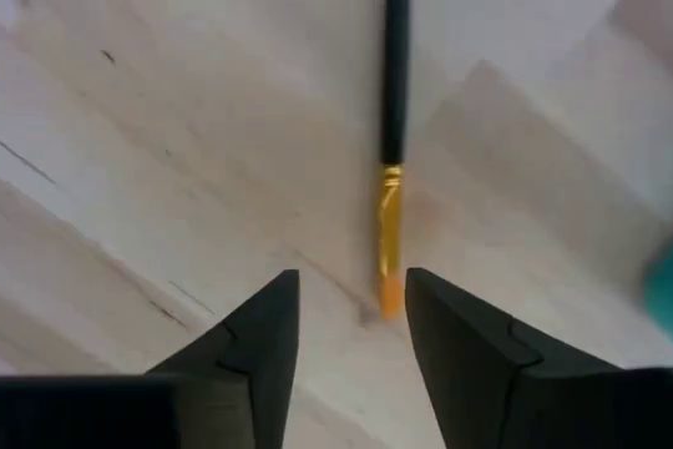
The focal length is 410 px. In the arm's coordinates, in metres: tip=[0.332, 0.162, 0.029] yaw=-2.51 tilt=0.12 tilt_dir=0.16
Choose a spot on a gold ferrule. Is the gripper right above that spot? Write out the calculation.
Gold ferrule: at (393, 170)
Where the gripper would land: (363, 243)
Error right in the picture ≈ 0.009 m
Error up in the picture ≈ 0.027 m
Picture right, in the arm's axes = (cos(yaw), sin(yaw)) = (cos(-2.51), sin(-2.51)) = (-0.807, -0.590)
Picture up, in the arm's axes = (-sin(yaw), cos(yaw)) = (0.590, -0.807)
Move = error right · picture right + error up · picture up = 0.009 · (-0.807, -0.590) + 0.027 · (0.590, -0.807) = (0.009, -0.027) m
New position = tip + move = (0.332, 0.162) + (0.009, -0.027) = (0.341, 0.135) m
Length of the move = √(0.009² + (-0.027)²) = 0.028 m
Lined up (within 0.02 m)? 0.028 ≥ 0.02, so no
